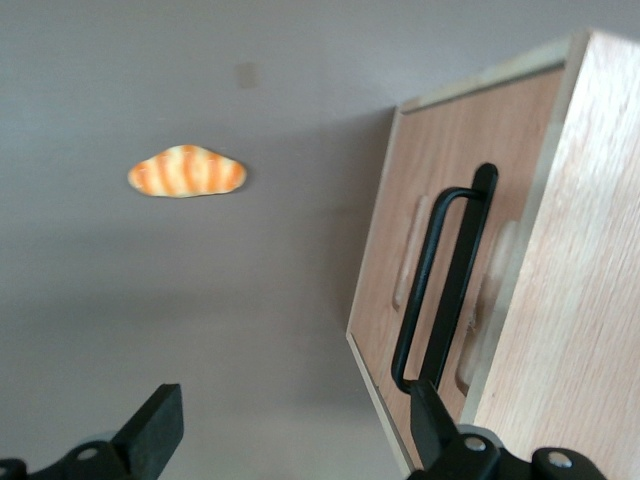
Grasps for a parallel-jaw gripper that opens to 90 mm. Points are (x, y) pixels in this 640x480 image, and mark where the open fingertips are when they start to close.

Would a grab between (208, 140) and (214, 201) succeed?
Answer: Yes

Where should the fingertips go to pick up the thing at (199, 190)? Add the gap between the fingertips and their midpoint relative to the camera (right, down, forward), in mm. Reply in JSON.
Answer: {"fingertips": [[186, 137], [191, 203]], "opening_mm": 83, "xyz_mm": [-172, -96, 497]}

